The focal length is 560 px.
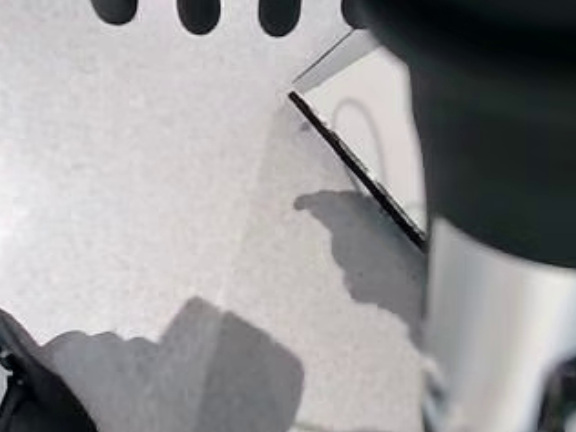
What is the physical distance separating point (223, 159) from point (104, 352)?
21.8 cm

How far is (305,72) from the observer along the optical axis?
60.4cm

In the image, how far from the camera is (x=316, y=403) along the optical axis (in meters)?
0.55

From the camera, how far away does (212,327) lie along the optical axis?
52.8 cm

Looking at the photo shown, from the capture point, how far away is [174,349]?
20.21 inches

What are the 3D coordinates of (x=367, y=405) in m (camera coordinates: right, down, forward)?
(0.075, 0.185, 0.558)

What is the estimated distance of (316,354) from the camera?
55.3 cm

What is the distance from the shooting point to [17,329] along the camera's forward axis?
0.47m

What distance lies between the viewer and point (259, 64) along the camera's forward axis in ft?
1.93

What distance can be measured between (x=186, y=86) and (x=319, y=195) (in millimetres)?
178

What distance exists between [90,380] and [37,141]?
0.23 meters

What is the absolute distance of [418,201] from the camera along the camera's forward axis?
1.748 feet

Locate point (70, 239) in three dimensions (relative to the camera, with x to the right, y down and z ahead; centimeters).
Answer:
(-20.3, 2.1, 49.8)

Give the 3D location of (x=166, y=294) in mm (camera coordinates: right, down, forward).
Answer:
(-117, 74, 519)

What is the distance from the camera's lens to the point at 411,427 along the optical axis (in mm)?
565

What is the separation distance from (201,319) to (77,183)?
0.17 metres

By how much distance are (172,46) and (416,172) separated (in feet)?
0.90

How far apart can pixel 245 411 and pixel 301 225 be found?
0.620ft
